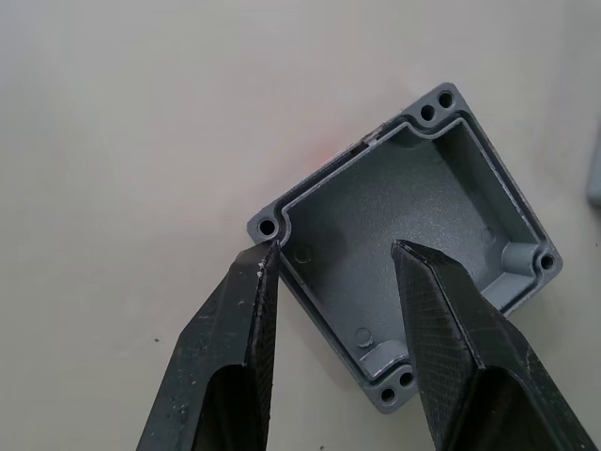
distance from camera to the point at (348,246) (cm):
12
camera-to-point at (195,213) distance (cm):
12
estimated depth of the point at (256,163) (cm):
12
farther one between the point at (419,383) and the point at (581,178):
point at (581,178)
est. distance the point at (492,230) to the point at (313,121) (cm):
7
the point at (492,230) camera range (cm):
13
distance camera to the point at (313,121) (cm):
12
